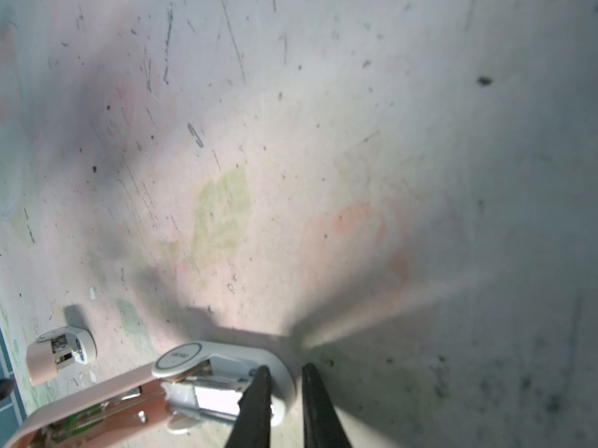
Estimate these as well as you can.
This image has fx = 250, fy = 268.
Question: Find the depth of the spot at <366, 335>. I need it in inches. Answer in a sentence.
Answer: It's about 3.2 inches away.

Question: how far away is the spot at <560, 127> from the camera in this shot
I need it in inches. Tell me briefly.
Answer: Maybe 2.1 inches.

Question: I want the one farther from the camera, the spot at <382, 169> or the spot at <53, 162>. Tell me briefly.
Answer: Probably the spot at <53, 162>.

